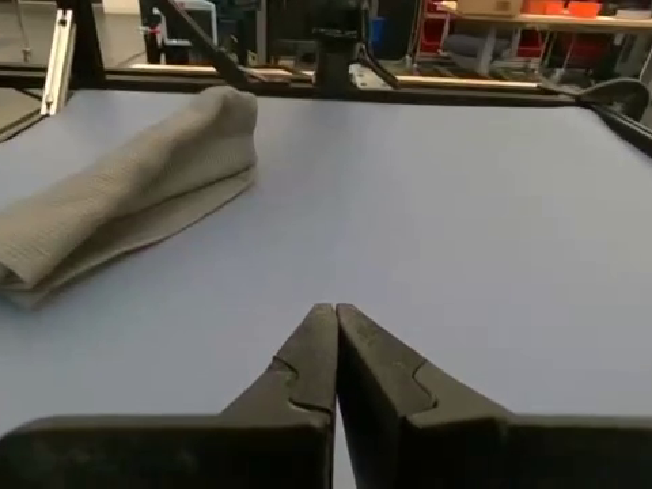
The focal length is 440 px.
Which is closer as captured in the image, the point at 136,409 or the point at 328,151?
the point at 136,409

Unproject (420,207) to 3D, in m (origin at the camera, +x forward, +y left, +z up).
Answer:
(0.393, -0.082, 0.033)

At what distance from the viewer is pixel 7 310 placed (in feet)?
0.817

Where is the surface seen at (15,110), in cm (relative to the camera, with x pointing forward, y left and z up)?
(53.3, 40.2, 17.3)

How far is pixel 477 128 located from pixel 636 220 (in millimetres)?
227

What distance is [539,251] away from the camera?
350mm

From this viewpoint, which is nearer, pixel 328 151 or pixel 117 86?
pixel 328 151

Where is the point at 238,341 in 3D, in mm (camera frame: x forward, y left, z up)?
(247, 51, -56)

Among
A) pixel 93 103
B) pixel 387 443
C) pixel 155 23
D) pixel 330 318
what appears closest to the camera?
pixel 387 443

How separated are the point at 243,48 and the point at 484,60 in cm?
139.7

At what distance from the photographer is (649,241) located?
378 millimetres

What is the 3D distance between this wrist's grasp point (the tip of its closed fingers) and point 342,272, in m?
0.199

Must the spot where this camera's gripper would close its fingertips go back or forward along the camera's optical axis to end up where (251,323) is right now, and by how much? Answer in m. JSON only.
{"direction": "forward", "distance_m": 0.150}

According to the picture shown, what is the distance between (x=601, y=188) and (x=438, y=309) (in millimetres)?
279

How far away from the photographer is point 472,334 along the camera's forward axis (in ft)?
0.884

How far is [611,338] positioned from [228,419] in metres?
0.305

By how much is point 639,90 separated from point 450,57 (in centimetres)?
252.0

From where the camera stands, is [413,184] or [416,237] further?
[413,184]

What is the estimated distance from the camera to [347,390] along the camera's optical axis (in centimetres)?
8.8

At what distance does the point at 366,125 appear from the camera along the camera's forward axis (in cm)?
55.4

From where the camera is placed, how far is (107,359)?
8.98 inches

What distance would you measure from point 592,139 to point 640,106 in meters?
0.160

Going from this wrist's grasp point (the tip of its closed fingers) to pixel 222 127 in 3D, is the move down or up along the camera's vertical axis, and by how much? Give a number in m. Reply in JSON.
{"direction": "up", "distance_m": 0.120}

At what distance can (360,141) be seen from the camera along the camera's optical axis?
51.0cm

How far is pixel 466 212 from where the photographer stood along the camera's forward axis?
0.393m

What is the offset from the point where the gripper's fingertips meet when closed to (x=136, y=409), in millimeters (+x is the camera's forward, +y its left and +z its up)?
(96, 94, -61)

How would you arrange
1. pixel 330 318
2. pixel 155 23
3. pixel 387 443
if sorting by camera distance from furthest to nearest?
pixel 155 23
pixel 330 318
pixel 387 443
